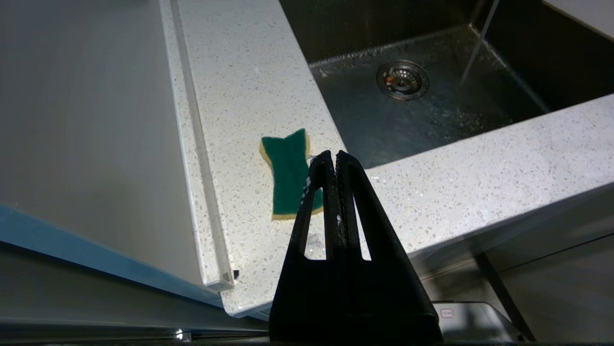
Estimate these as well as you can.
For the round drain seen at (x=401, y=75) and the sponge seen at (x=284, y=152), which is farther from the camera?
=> round drain
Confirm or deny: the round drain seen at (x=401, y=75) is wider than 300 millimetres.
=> no
